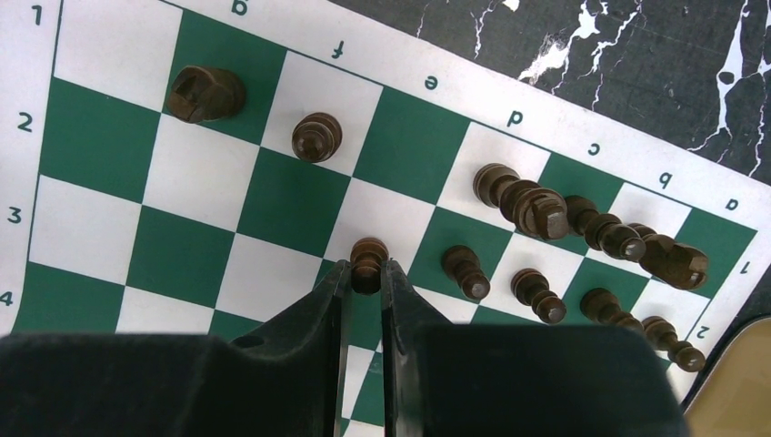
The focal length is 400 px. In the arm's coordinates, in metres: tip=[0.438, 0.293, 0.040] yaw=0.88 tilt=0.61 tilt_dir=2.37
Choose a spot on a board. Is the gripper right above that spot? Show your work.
Board: at (175, 228)
Where the gripper would land: (364, 260)
Offset right in the picture ~ -0.075 m
Offset up in the picture ~ 0.013 m
Picture right, in the arm's axes = (cos(yaw), sin(yaw)) = (cos(0.88), sin(0.88)) = (0.637, 0.771)
Picture up, in the arm's axes = (-sin(yaw), cos(yaw)) = (-0.771, 0.637)
Move = offset right * picture right + offset up * picture up = -0.075 * (0.637, 0.771) + 0.013 * (-0.771, 0.637) = (-0.058, -0.050) m
Target = tip + move = (0.438, 0.293) + (-0.058, -0.050) = (0.380, 0.243) m
Length of the move = sqrt((-0.058)**2 + (-0.050)**2) = 0.077 m
Lined up (within 0.02 m)? 0.077 >= 0.02, so no
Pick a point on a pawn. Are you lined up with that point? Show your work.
Pawn: at (684, 354)
Where the gripper would land: (364, 260)
Offset right in the picture ~ 0.140 m
Offset up in the picture ~ -0.045 m
Picture right, in the arm's axes = (cos(yaw), sin(yaw)) = (cos(0.88), sin(0.88)) = (0.637, 0.771)
Picture up, in the arm's axes = (-sin(yaw), cos(yaw)) = (-0.771, 0.637)
Move = offset right * picture right + offset up * picture up = 0.140 * (0.637, 0.771) + (-0.045) * (-0.771, 0.637) = (0.124, 0.079) m
Target = tip + move = (0.438, 0.293) + (0.124, 0.079) = (0.562, 0.372) m
Length of the move = sqrt(0.124**2 + 0.079**2) = 0.147 m
Lined up (within 0.02 m)? 0.147 >= 0.02, so no
